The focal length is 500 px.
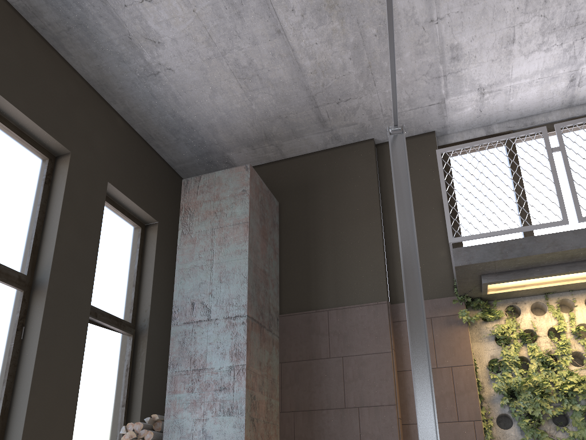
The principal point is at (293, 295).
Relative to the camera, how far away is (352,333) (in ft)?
16.4

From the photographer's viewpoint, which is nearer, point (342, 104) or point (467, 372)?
point (467, 372)

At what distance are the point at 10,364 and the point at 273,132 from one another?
353 centimetres

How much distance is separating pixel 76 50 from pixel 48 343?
2648mm

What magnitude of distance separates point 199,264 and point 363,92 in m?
2.39

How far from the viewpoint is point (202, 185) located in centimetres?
528

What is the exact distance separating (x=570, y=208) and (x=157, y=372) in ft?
14.8

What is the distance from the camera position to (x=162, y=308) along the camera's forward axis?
220 inches

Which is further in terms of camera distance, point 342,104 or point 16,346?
point 342,104

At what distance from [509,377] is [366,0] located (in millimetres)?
3497

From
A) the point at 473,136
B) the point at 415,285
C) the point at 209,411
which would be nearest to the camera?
the point at 415,285

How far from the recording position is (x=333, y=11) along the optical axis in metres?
4.19

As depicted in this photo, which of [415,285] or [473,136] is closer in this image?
[415,285]

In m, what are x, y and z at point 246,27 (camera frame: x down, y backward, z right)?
(-2.31, -4.34, -0.40)

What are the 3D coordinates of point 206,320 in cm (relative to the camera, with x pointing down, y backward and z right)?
(23, -470, -81)

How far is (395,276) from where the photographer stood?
5.21 metres

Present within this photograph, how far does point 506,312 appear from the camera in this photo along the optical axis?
4995mm

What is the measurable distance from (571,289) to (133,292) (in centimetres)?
438

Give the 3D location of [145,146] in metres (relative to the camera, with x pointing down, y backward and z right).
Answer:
(-1.68, -5.68, -1.68)

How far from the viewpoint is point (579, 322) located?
15.0 feet

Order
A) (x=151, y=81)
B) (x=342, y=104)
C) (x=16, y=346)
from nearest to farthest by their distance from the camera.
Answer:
1. (x=16, y=346)
2. (x=151, y=81)
3. (x=342, y=104)

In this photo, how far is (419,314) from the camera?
1.70 meters

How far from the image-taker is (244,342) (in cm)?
449
